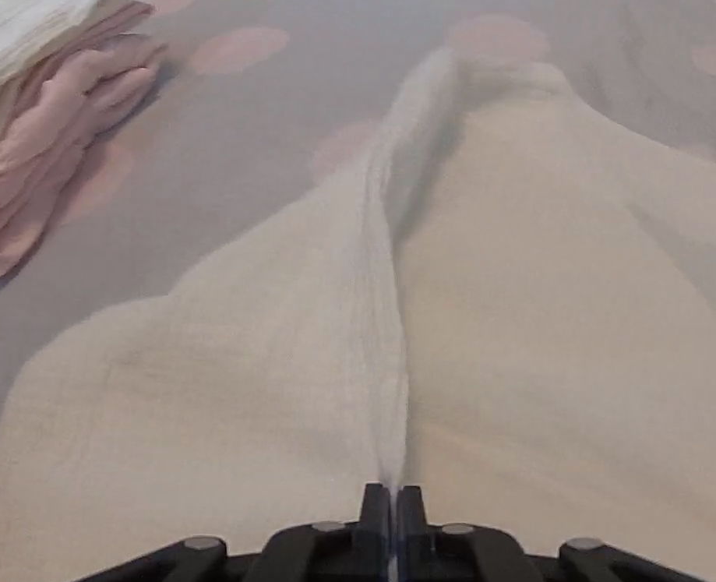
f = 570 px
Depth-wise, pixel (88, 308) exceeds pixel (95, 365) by 6.9 centimetres.
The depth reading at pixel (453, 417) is 21.5 centimetres.
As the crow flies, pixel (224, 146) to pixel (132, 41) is 11.6 centimetres.
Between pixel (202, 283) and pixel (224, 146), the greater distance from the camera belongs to pixel (224, 146).
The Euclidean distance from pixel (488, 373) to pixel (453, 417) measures 2.4 centimetres.
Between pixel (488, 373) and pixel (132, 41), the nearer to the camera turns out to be pixel (488, 373).
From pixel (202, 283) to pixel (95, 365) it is 5.2 centimetres.
